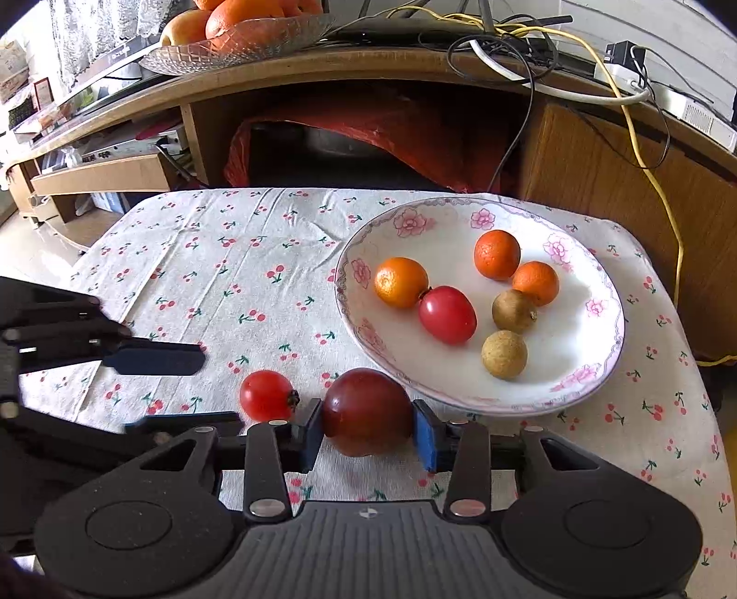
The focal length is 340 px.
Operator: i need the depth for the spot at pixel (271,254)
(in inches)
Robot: 10.0 inches
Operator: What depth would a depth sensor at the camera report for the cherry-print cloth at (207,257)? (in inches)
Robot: 10.1 inches
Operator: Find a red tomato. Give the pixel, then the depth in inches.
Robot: (447,315), 7.1 inches
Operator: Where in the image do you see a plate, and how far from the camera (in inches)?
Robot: (598,368), 5.8 inches
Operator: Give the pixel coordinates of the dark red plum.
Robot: (366,410)
